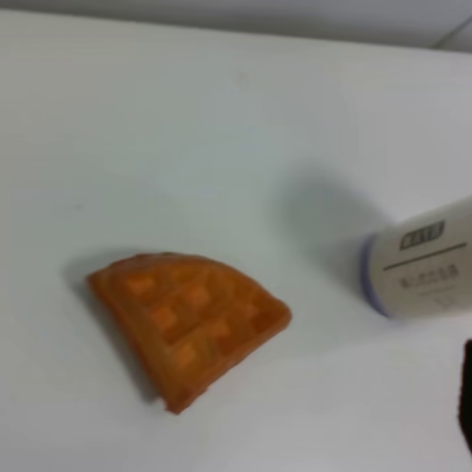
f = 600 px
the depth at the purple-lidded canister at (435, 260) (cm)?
32.0 cm
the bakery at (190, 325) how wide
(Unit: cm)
7.1 cm
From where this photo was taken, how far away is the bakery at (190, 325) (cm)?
29.5 cm
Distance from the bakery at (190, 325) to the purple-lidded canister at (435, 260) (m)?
0.136 m
